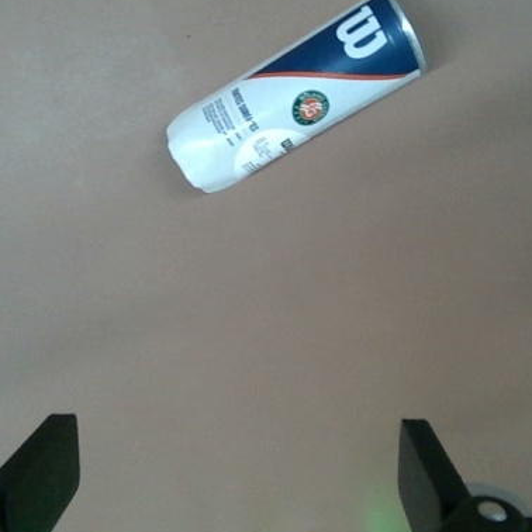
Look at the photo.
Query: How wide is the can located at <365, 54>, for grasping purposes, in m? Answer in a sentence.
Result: Measured across, the can located at <365, 54> comes to 0.069 m.
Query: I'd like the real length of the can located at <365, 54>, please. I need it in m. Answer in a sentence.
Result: The longest measurement of the can located at <365, 54> is around 0.208 m.
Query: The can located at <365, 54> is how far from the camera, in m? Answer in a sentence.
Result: Looking through the camera, the can located at <365, 54> is about 0.409 m away.
